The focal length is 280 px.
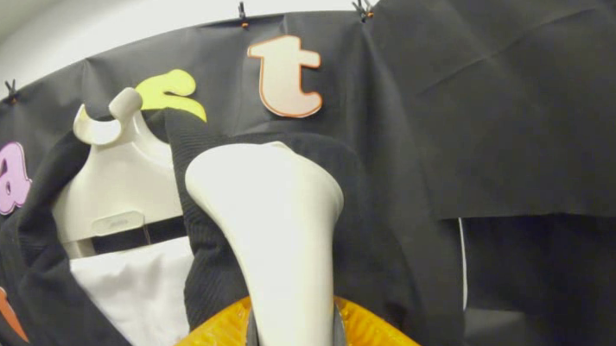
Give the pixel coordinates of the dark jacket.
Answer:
(216, 239)

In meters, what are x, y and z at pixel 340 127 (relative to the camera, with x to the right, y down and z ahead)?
(0.094, -0.150, 0.781)

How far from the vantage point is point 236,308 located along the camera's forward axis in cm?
11.5

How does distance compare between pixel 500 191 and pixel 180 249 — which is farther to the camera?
pixel 500 191

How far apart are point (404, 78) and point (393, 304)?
0.705 meters

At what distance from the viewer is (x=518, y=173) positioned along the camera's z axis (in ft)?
1.378

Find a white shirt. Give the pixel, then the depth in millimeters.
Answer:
[140, 295], 151 millimeters

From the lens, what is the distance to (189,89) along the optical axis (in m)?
0.626

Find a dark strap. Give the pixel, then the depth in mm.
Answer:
[140,235], 170 mm

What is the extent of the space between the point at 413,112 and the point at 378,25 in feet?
1.174

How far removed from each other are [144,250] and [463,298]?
3.036ft

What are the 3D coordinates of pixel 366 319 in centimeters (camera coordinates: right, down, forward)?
(2.7, 7.4, 10.5)

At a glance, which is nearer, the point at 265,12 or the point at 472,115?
the point at 472,115

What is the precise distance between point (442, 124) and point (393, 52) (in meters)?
0.309

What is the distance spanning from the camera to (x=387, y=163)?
82.8 cm

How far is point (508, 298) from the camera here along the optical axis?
55.6cm

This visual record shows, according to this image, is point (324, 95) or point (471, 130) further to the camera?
point (324, 95)

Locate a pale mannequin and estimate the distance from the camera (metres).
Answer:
(118,183), 0.179 metres

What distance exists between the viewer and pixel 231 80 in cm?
68.6

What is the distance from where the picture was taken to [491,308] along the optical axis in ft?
2.016

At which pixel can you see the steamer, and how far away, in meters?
[278, 252], 0.113 meters

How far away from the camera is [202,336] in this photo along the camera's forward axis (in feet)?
0.284
